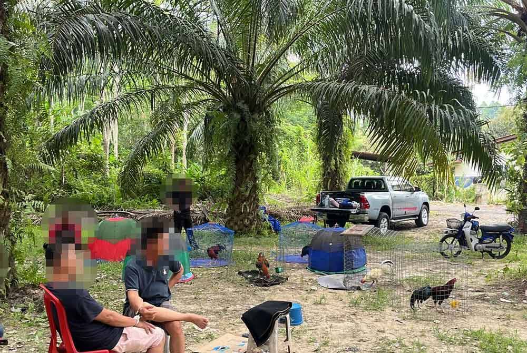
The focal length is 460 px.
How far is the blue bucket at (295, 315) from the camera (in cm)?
493.8
